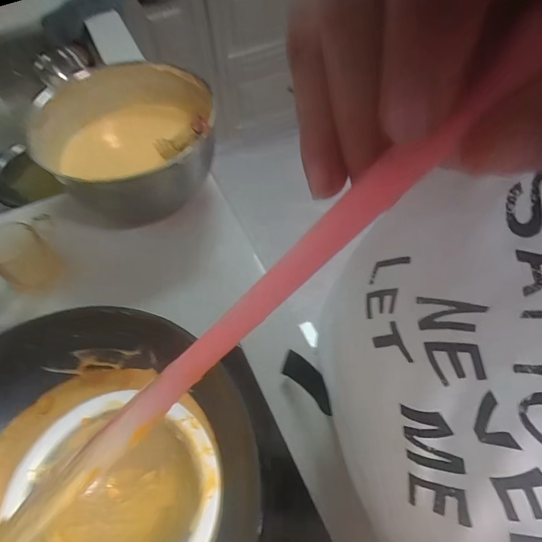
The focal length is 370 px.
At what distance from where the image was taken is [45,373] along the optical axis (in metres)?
0.402

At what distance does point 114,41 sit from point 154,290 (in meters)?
0.726

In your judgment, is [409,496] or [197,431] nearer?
[409,496]

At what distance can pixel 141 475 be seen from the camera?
0.288m

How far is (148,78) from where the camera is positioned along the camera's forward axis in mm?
588

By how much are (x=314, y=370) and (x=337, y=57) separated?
34.3 centimetres

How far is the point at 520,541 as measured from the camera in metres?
0.165

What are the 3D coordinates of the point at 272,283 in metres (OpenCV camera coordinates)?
(0.000, 0.003, 0.094)

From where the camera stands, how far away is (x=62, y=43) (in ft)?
3.464

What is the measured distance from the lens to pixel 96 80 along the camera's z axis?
0.560 metres

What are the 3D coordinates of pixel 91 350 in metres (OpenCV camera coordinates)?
(-0.196, 0.087, 0.408)

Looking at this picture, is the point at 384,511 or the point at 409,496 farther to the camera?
the point at 384,511

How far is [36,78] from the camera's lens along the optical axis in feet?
3.292

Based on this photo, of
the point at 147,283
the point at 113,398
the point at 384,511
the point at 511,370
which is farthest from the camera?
the point at 147,283

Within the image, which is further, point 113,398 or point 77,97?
point 77,97

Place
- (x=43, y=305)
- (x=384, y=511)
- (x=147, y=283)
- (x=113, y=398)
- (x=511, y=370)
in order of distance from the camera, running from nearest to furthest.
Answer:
1. (x=511, y=370)
2. (x=384, y=511)
3. (x=113, y=398)
4. (x=43, y=305)
5. (x=147, y=283)

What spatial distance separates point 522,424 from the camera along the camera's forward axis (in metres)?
0.173

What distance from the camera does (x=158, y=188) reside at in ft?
1.734

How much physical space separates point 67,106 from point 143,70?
128mm

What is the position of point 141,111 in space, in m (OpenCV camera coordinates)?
(-0.213, -0.263, 0.616)

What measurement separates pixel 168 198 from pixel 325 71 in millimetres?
497

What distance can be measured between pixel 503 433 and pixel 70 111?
0.655 m

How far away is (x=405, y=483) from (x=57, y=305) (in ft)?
1.724
